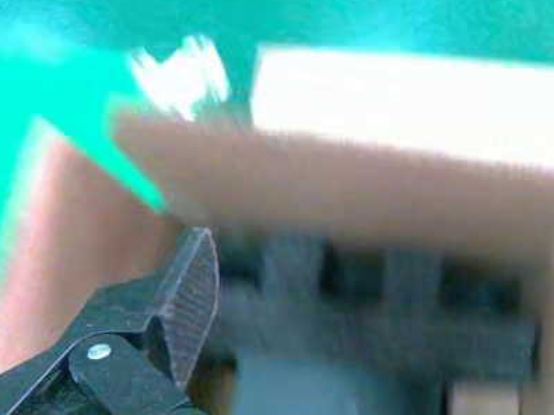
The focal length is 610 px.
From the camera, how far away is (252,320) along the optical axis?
0.282 m

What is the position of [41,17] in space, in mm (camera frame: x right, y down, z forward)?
(-179, -147, 502)

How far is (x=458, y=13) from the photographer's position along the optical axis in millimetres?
461

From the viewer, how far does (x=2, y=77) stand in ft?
1.628

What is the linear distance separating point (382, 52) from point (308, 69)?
0.191 ft

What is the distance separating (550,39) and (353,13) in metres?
0.155

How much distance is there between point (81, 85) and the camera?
48.7 centimetres

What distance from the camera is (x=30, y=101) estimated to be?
19.28 inches

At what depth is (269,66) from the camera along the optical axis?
1.548ft

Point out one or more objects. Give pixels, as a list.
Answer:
- carton [361, 182]

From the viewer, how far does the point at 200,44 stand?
48.2 cm

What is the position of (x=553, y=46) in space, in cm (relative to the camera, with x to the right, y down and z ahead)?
(21.4, -12.5, 44.6)

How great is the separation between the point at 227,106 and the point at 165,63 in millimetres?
59

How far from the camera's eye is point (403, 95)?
0.455 m

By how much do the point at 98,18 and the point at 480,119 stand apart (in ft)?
0.996
